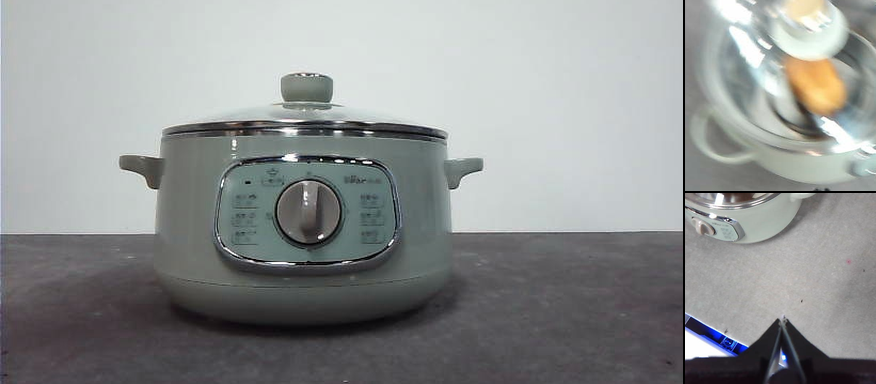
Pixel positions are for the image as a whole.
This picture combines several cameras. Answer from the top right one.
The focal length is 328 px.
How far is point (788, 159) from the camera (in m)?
0.326
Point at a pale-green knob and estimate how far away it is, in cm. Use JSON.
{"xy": [807, 20], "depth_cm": 29.4}
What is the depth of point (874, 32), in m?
0.422
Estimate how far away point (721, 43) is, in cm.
37.1
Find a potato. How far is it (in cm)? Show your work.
Pixel: (816, 85)
Edges: (794, 94), (835, 71)
Span in the image = √((835 − 794)² + (94 − 71)²) = 47 px
Physical span ≈ 5.8 cm
Distance = focal length × physical span / span in the image = 328 × 5.8 / 47 = 40.5 cm
